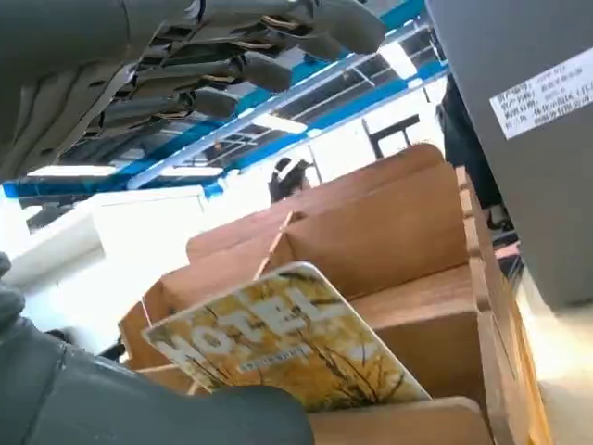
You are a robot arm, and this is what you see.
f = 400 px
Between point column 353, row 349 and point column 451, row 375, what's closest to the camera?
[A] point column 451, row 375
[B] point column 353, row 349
B
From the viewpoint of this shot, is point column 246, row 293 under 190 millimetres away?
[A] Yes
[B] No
A
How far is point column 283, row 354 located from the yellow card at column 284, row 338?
6 millimetres
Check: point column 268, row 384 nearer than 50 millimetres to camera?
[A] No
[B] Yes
A
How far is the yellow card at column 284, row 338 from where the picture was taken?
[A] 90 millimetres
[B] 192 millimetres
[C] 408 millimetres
A
